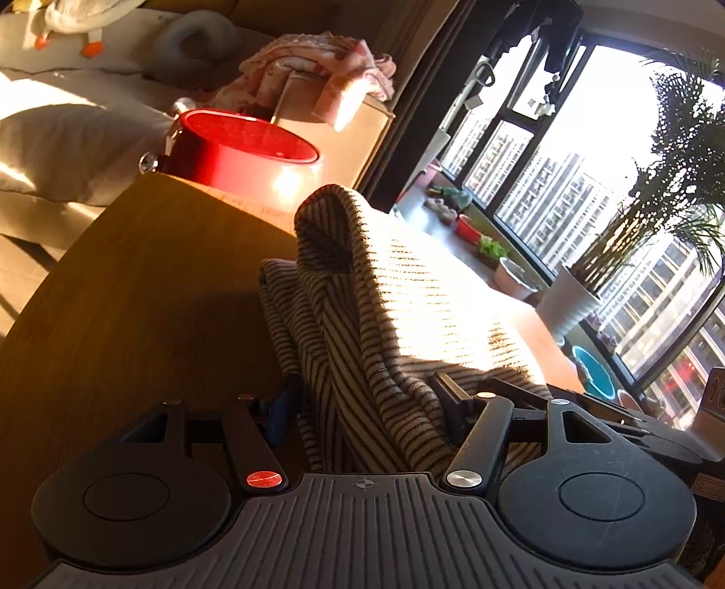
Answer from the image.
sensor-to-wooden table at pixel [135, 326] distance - 154 mm
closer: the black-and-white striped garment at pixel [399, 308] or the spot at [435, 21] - The black-and-white striped garment at pixel [399, 308]
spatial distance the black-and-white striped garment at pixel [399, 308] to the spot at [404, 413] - 42 mm
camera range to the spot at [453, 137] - 3562 mm
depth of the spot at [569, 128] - 2130 mm
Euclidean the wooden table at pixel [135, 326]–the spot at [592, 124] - 2935 mm
